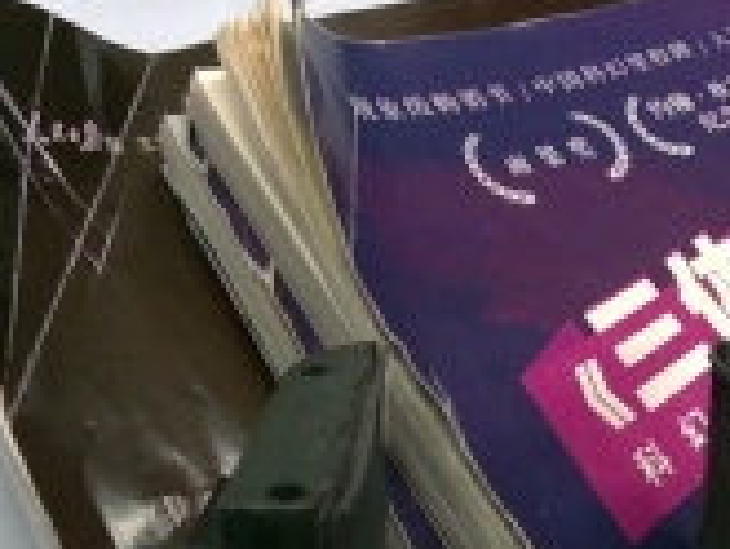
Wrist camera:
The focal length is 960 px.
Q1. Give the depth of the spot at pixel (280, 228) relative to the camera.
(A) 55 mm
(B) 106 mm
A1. (B) 106 mm

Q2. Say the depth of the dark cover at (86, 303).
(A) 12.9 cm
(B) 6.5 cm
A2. (A) 12.9 cm

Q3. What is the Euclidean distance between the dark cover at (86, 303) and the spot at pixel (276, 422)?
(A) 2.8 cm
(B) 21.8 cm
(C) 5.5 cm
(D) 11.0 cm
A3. (C) 5.5 cm

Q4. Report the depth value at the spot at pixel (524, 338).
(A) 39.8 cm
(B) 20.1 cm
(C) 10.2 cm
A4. (C) 10.2 cm

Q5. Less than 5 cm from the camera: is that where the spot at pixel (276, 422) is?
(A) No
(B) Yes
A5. (A) No

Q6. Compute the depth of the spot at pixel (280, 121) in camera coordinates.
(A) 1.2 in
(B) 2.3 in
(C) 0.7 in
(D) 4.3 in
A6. (D) 4.3 in

